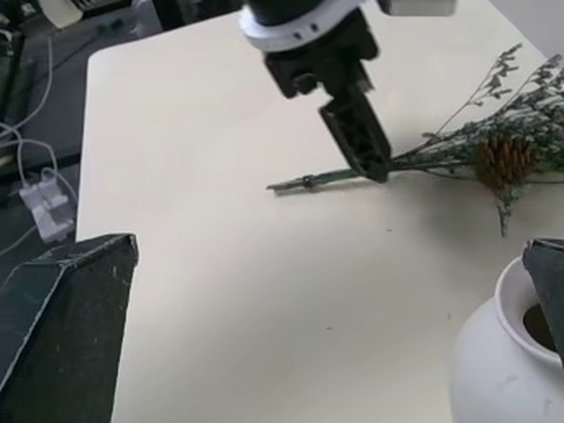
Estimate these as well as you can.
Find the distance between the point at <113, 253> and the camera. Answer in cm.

~9.3 centimetres

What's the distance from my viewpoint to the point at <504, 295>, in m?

~0.212 metres

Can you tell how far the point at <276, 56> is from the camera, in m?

~0.338 metres

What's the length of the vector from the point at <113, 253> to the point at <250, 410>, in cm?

~27.0 centimetres

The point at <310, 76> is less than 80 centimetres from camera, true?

yep

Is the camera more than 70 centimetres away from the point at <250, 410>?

nope

